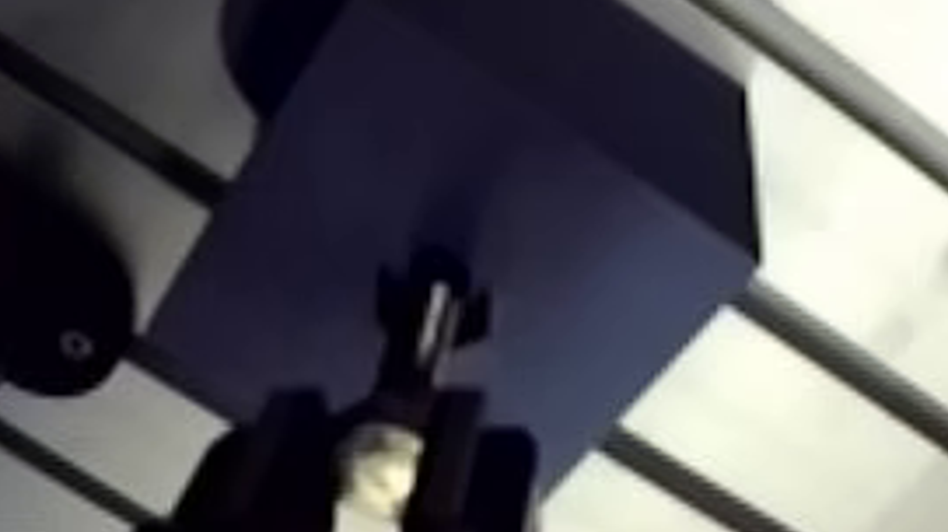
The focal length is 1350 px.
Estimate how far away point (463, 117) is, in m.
0.196
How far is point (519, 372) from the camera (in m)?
0.218
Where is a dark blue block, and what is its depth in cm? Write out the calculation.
Position in the image: (505, 134)
Edges: (265, 134), (758, 256)
Apparent size = sqrt((758 - 265)**2 + (256 - 134)**2) = 508 px
Physical size ~ 7.7 cm
Distance from the camera = focal length * physical size / apparent size = 1350 * 7.7 / 508 = 20.5 cm
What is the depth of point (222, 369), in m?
0.220
